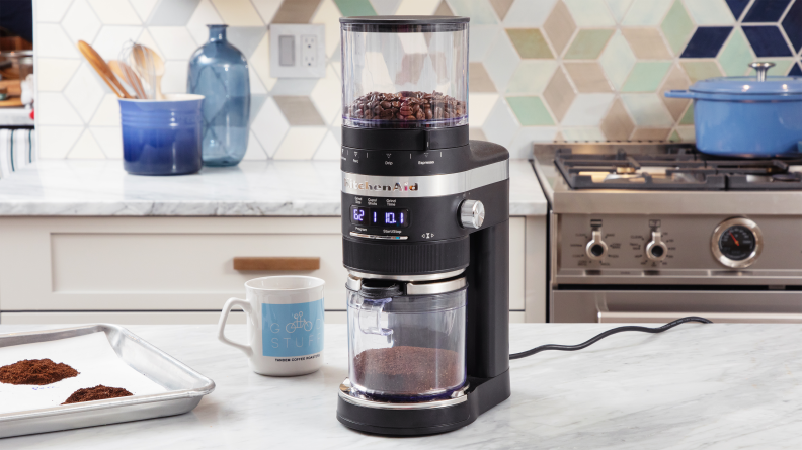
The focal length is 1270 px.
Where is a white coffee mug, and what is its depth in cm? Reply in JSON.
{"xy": [281, 325], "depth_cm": 129.4}
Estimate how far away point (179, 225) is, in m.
2.115
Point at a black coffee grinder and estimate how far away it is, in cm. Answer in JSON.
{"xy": [419, 232], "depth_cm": 114.5}
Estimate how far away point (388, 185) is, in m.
1.141
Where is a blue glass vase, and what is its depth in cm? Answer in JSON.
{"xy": [222, 97], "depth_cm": 250.4}
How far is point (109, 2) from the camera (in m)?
2.599
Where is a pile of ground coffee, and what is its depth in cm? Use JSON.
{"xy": [408, 369], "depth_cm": 117.3}
